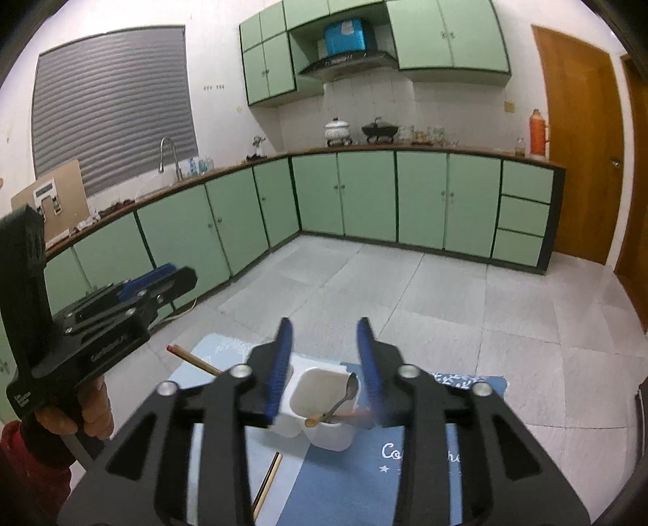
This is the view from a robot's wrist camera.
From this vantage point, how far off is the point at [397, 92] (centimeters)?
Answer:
168.6
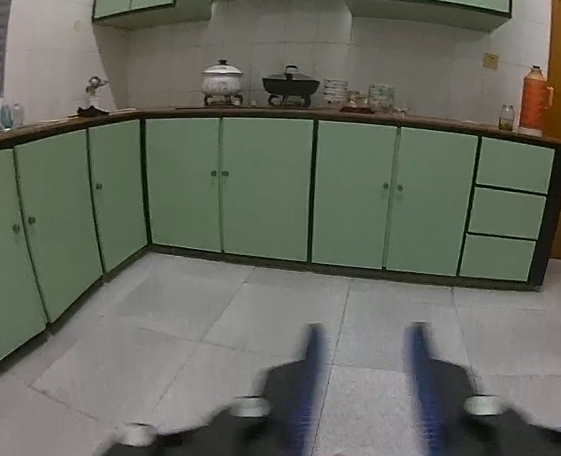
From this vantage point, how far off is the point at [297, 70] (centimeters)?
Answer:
185.1
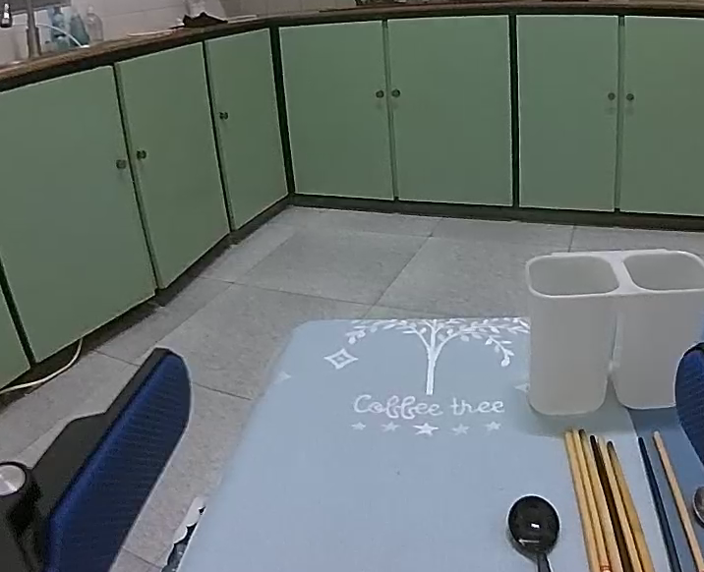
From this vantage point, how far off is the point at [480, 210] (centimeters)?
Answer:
217.8
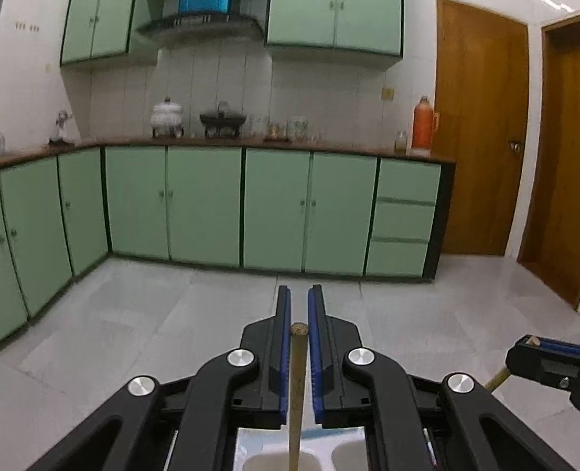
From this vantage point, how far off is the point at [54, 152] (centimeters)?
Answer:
128.5
